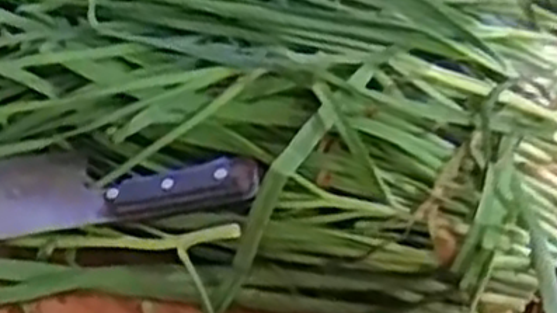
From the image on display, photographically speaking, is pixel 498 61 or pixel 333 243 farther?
pixel 498 61

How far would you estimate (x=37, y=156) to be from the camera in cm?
61.3

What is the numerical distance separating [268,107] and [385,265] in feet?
0.39

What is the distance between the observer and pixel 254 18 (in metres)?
0.64

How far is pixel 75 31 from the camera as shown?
0.63 metres

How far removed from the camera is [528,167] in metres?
0.59

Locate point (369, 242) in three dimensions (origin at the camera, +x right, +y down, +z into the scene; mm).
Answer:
(50, 47, 545)

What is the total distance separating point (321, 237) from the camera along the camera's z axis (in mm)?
552

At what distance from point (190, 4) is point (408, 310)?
24.6 cm

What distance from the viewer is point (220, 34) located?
0.64 meters

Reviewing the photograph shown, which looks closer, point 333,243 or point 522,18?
point 333,243

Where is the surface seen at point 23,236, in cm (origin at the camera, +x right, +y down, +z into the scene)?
(-15.3, 4.8, 57.6)

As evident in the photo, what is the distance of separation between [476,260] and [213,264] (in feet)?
0.50

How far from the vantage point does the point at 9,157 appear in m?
0.61

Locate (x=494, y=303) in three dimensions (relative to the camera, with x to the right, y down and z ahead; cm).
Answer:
(12.0, 8.2, 56.0)

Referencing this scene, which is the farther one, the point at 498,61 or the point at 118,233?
the point at 498,61

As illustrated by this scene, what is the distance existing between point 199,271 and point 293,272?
0.06 metres

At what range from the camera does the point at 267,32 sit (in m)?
0.64

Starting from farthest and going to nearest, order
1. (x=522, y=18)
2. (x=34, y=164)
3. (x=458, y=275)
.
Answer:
(x=522, y=18) > (x=34, y=164) > (x=458, y=275)

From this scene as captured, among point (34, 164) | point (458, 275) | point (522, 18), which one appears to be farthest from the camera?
point (522, 18)

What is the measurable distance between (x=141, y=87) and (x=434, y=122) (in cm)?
18.0

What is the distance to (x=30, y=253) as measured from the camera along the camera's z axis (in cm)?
58.2

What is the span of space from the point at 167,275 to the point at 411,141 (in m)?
0.16
